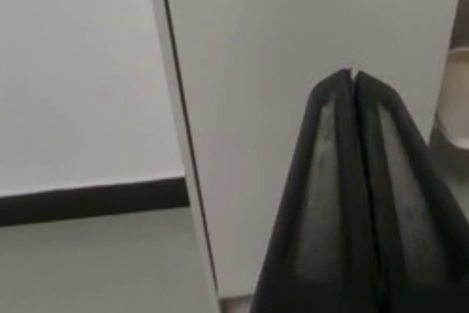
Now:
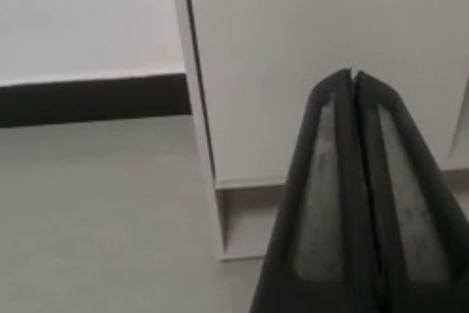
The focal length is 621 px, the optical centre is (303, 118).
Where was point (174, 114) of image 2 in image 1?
[175, 206]
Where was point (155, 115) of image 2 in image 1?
[159, 208]
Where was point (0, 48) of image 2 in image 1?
[31, 164]
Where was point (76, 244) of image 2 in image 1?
out of view
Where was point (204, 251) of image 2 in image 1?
out of view
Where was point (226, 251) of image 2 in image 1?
out of view
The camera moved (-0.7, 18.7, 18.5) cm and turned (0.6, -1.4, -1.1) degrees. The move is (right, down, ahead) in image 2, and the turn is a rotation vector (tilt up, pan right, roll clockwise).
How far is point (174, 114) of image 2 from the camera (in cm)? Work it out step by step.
Match in image 1: (175, 206)
Lens distortion: small
Corrected for the turn = (175, 206) rotated by (-0.6, 1.4, 1.1) degrees = (189, 210)
Shift in y = 210 − 114 = 96 px
Pixels from centre = 210 − 118 = 92 px
Depth = (focal length × move down − pixels from centre × move ahead) / shift = (621 × 18.7 − 92 × 18.5) / 96 = (11612.7 − 1702) / 96 = 9910.7 / 96 = 103.2 cm
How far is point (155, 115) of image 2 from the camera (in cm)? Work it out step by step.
Match in image 1: (159, 208)
Lens distortion: small
Corrected for the turn = (159, 208) rotated by (-0.6, 1.4, 1.1) degrees = (173, 212)
Shift in y = 212 − 115 = 97 px
Pixels from centre = 212 − 118 = 94 px
Depth = (focal length × move down − pixels from centre × move ahead) / shift = (621 × 18.7 − 94 × 18.5) / 97 = (11612.7 − 1739) / 97 = 9873.7 / 97 = 101.8 cm
